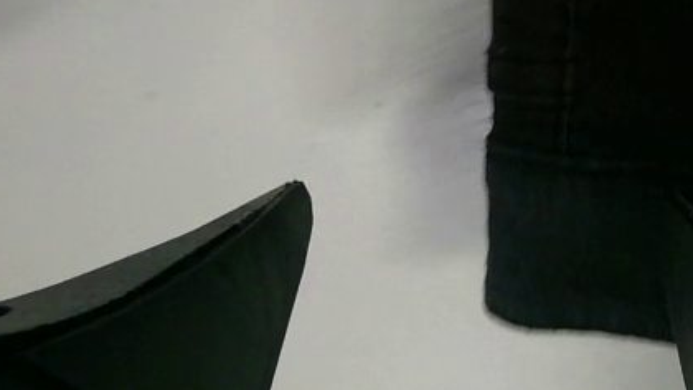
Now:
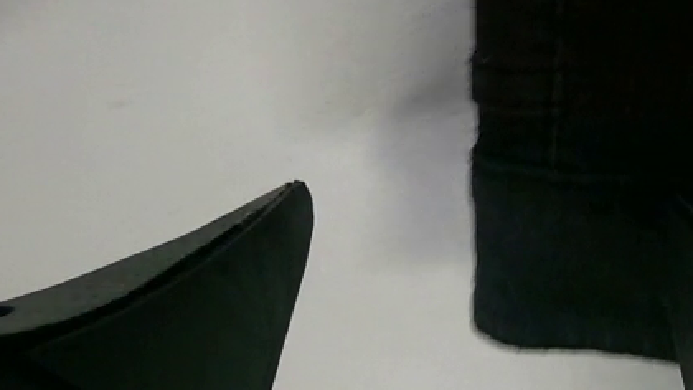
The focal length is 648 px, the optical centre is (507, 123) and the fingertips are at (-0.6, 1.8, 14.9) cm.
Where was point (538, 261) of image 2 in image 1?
[549, 245]
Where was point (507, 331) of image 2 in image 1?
[517, 311]
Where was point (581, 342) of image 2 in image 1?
[587, 324]
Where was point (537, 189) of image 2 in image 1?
[549, 173]
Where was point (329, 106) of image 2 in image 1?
[350, 97]
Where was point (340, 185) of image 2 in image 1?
[359, 175]
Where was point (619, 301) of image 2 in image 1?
[626, 281]
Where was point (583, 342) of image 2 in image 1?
[589, 324]
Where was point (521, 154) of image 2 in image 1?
[534, 140]
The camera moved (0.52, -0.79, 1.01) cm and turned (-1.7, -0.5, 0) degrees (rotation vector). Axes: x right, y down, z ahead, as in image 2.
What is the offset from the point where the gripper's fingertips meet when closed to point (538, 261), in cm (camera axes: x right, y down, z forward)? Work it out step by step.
In image 1: (549, 245)
Lens distortion: small
With the camera's turn undone = (549, 245) rotated by (1.7, 0.5, 0) degrees = (554, 225)
Parallax in y = 225 - 261 = -36 px
Pixels from centre = 225 - 123 = 102 px
Depth = (focal length · move down - pixels from centre · move ahead) / parallax = (648 · (-0.79) - 102 · 1.01) / (-36) = (-511.92 - 103.02) / (-36) = -614.94 / (-36) = 17.1 cm
Right of the camera = (x - centre x) · depth / focal length = (538 - 507) · 17.1 / 648 = 0.8 cm
Down from the camera = (y - centre y) · depth / focal length = (261 - 123) · 17.1 / 648 = 3.6 cm
Offset = (right, down, depth) - fingertips = (0.8, 3.6, 17.1) - (-0.6, 1.8, 14.9) = (1.4, 1.8, 2.2) cm
Between the fingers? no
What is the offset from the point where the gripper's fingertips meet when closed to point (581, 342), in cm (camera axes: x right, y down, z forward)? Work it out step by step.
In image 1: (587, 324)
Lens distortion: small
With the camera's turn undone = (587, 324) rotated by (1.7, 0.5, 0) degrees = (592, 303)
Parallax in y = 303 - 342 = -39 px
Pixels from centre = 303 - 123 = 180 px
Depth = (focal length · move down - pixels from centre · move ahead) / parallax = (648 · (-0.79) - 180 · 1.01) / (-39) = (-511.92 - 181.8) / (-39) = -693.72 / (-39) = 17.8 cm
Right of the camera = (x - centre x) · depth / focal length = (581 - 507) · 17.8 / 648 = 2.0 cm
Down from the camera = (y - centre y) · depth / focal length = (342 - 123) · 17.8 / 648 = 6.0 cm
Offset = (right, down, depth) - fingertips = (2.0, 6.0, 17.8) - (-0.6, 1.8, 14.9) = (2.6, 4.2, 2.9) cm
Between the fingers? no
